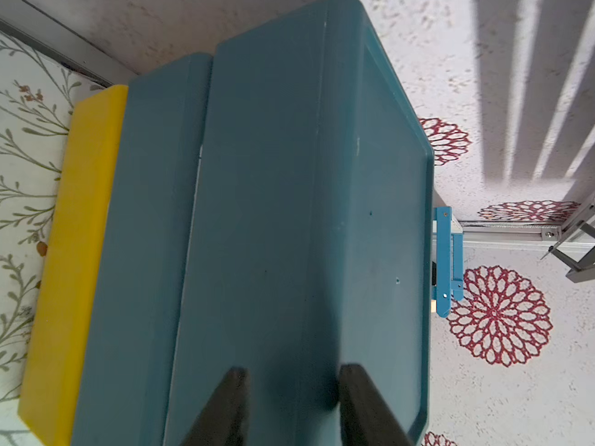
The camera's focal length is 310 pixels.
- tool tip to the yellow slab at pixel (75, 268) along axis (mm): 78
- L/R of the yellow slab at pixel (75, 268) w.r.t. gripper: left
